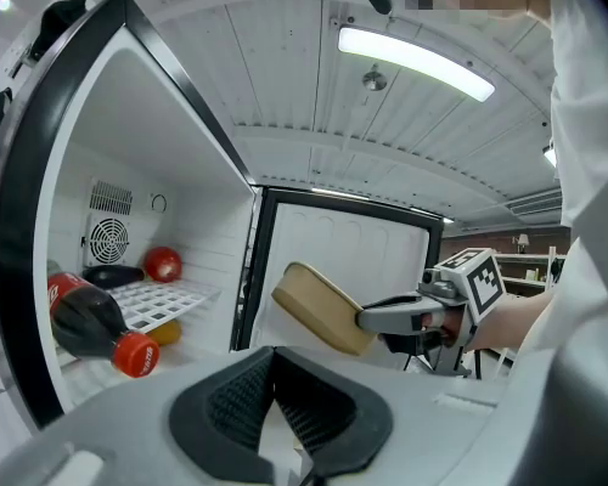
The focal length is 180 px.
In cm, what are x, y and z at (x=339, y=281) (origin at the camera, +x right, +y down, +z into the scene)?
(7.7, 8.0, 38.6)

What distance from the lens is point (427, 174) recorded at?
9.016 ft

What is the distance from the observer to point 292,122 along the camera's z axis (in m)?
2.44

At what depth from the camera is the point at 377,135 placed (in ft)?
7.97

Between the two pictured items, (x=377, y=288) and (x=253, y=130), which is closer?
(x=377, y=288)

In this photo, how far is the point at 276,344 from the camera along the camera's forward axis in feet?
1.24

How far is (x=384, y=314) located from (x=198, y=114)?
0.30 m

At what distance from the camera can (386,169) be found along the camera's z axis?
10.619 feet

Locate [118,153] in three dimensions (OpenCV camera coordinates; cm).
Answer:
(-27.4, -14.8, 18.2)

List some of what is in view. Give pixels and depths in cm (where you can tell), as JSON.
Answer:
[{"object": "white wire shelf", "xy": [155, 301]}, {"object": "container", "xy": [321, 309], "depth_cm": 22.0}]

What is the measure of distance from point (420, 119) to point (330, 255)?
2559 mm

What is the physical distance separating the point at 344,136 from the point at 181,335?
2.84 m

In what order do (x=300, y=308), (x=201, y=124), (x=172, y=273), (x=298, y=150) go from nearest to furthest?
(x=201, y=124), (x=300, y=308), (x=172, y=273), (x=298, y=150)

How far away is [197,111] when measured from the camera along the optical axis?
0.471 ft

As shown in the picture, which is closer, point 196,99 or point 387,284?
point 196,99

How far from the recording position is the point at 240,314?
39.3 cm

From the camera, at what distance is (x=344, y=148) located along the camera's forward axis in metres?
2.56

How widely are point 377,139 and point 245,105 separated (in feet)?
6.27
